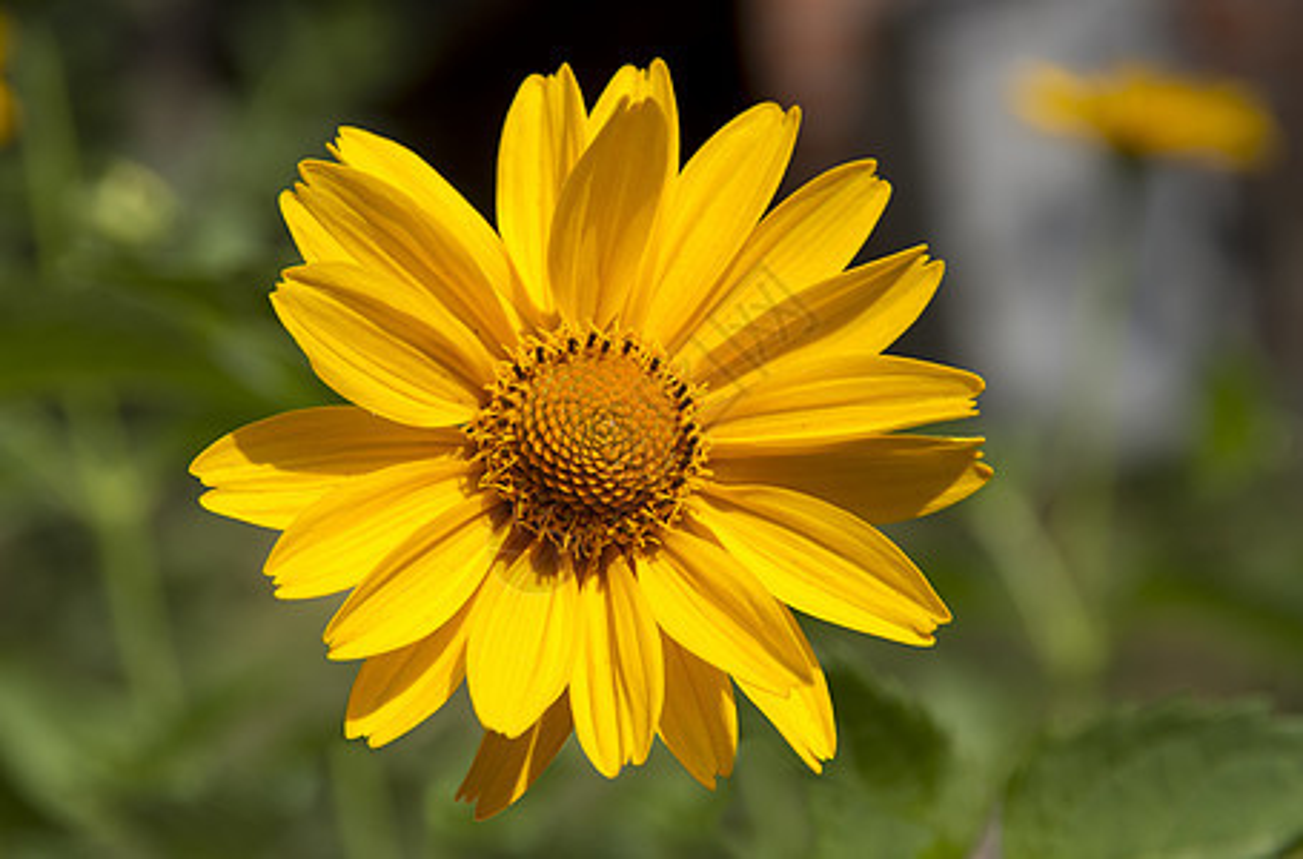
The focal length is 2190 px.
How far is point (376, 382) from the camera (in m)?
0.17
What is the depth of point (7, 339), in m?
0.19
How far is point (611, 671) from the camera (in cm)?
16.6
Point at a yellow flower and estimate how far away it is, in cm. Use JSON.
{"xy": [599, 433], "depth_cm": 18.0}
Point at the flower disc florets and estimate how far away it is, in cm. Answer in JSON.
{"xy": [591, 442], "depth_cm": 17.9}
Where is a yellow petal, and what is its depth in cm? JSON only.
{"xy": [869, 473], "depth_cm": 17.1}
